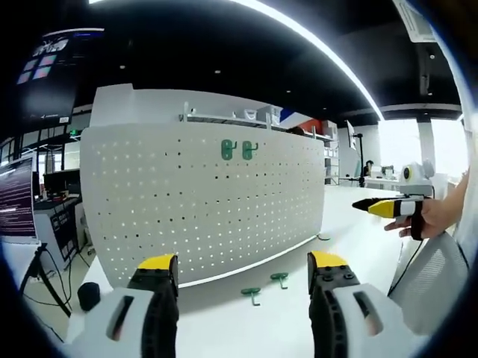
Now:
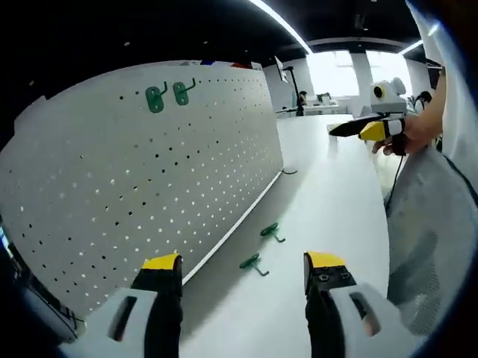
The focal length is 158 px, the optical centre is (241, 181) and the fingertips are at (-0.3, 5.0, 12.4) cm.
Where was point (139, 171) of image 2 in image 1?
[200, 195]
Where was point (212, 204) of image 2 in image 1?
[244, 239]
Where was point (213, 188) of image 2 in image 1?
[250, 228]
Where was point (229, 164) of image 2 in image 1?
[269, 215]
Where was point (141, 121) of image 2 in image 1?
[213, 162]
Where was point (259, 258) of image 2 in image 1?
[259, 293]
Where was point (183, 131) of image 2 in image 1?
[241, 179]
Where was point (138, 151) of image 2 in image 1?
[204, 181]
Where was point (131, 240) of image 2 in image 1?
[175, 235]
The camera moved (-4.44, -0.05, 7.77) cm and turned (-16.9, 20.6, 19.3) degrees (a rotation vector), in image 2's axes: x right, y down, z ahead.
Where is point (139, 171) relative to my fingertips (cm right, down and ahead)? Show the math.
Match in image 1: (200, 195)
Lens distortion: too large to triangulate
Depth ≈ 18.6 cm
Right of the camera ≈ -14.1 cm
Down from the camera ≈ -1.4 cm
Offset = (right, down, depth) − fingertips = (-14.1, -1.4, 18.6) − (-0.3, 5.0, 12.4) = (-13.8, -6.4, 6.2) cm
Between the fingers? no
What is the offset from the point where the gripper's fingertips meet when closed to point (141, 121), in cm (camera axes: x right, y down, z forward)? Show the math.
Match in image 1: (213, 162)
Lens distortion: too large to triangulate
Depth ≈ 17.9 cm
Right of the camera ≈ -14.1 cm
Down from the camera ≈ -8.6 cm
Offset = (right, down, depth) − fingertips = (-14.1, -8.6, 17.9) − (-0.3, 5.0, 12.4) = (-13.8, -13.6, 5.5) cm
Between the fingers? no
